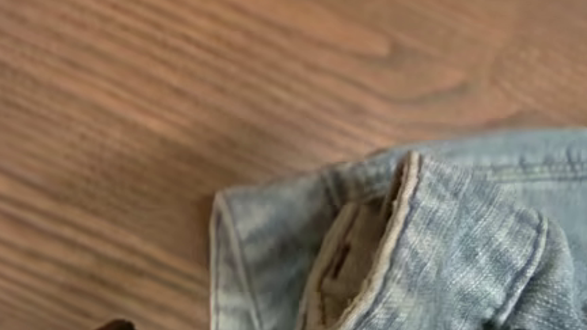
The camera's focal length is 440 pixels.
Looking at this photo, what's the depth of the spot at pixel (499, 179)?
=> Estimated at 0.184 meters.
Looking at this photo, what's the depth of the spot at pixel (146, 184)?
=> Estimated at 0.180 meters.
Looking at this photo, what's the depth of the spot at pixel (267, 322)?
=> Estimated at 0.169 meters.
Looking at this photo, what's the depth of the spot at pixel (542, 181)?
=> Estimated at 0.185 meters.
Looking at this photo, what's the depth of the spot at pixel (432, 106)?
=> Estimated at 0.194 meters.
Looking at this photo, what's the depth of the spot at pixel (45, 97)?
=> Estimated at 0.185 meters.
